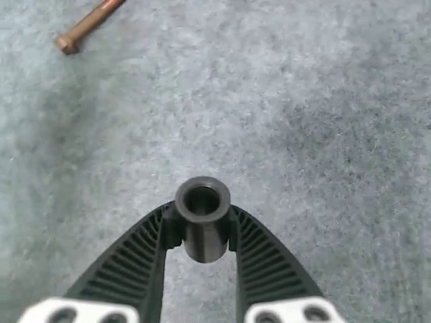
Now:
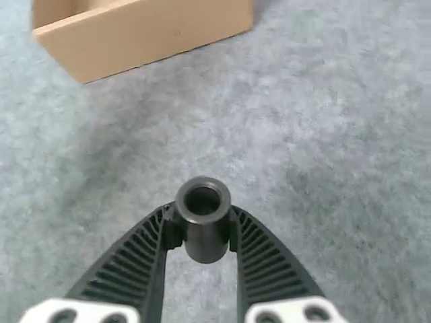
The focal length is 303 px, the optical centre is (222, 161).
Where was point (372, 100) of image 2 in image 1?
[378, 20]
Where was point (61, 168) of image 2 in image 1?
[41, 100]
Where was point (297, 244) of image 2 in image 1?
[290, 176]
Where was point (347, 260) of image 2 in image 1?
[336, 190]
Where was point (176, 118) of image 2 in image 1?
[161, 40]
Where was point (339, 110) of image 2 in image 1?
[342, 31]
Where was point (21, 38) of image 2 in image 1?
out of view
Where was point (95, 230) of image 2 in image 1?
[89, 165]
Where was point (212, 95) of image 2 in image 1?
[201, 11]
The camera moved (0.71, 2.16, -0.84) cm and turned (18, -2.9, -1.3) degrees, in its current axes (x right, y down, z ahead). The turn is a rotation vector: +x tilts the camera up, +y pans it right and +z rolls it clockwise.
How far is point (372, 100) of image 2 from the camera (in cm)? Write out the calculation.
Same point in image 1: (378, 20)
Lens distortion: small
With the camera's turn undone = (378, 20) rotated by (-18, 2.9, 1.3) degrees = (385, 125)
Parallax in y = 125 - 100 = 25 px
Pixels from centre = 125 - 161 = -36 px
Depth = (focal length * move down - pixels from centre * move ahead) / parallax = (303 * 2.16 - (-36) * (-0.84)) / 25 = (654.48 - 30.24) / 25 = 624.24 / 25 = 25.0 cm
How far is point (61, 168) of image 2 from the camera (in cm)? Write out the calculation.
Same point in image 1: (41, 100)
Lens distortion: small
With the camera's turn undone = (41, 100) rotated by (-18, 2.9, 1.3) degrees = (64, 193)
Parallax in y = 193 - 168 = 25 px
Pixels from centre = 193 - 161 = 32 px
Depth = (focal length * move down - pixels from centre * move ahead) / parallax = (303 * 2.16 - 32 * (-0.84)) / 25 = (654.48 - (-26.88)) / 25 = 681.36 / 25 = 27.3 cm
